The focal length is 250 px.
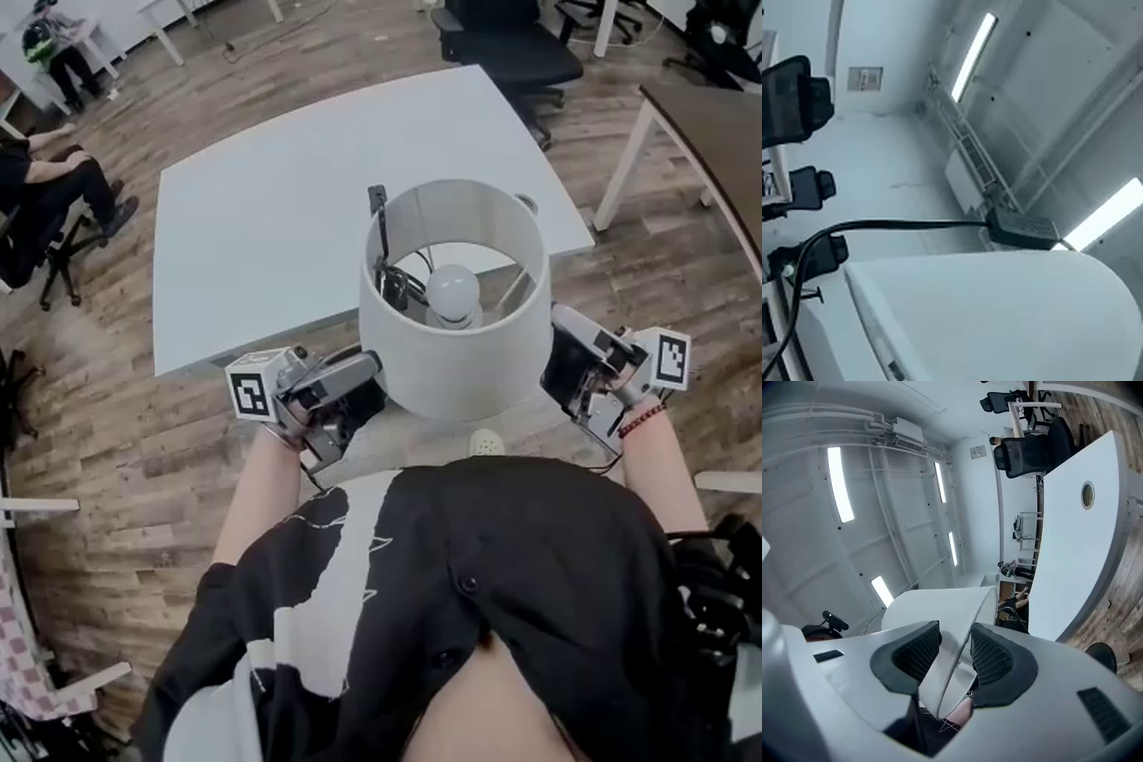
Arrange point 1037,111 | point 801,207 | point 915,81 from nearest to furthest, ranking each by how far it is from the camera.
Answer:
point 801,207
point 1037,111
point 915,81

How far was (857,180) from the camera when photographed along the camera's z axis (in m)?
3.890

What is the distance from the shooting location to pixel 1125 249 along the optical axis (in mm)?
2284

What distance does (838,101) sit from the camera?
14.484 feet

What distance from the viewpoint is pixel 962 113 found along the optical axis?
3.762m

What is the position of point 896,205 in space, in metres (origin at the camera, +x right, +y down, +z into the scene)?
(-0.792, 0.198, 3.821)

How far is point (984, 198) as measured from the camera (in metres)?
3.494

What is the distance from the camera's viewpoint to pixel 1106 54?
228.1 cm

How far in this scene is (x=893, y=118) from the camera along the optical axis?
4887 mm

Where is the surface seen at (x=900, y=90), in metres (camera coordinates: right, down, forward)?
(-0.914, -1.741, 4.695)

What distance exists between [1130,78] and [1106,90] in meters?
0.254

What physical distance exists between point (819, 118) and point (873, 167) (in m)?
2.605

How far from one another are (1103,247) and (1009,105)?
2283mm

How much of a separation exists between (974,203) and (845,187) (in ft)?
6.023

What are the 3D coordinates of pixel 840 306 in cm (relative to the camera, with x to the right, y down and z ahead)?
(-129.5, 116.4, 261.4)

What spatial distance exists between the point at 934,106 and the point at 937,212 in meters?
1.958

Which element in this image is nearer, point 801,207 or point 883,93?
point 801,207

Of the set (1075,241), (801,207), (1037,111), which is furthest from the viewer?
(1037,111)

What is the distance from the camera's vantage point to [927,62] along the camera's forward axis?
4.465 m

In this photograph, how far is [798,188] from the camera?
2781mm

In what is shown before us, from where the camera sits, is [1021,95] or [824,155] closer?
[1021,95]

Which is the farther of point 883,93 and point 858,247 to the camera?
point 883,93

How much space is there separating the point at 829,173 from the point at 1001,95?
240.6cm
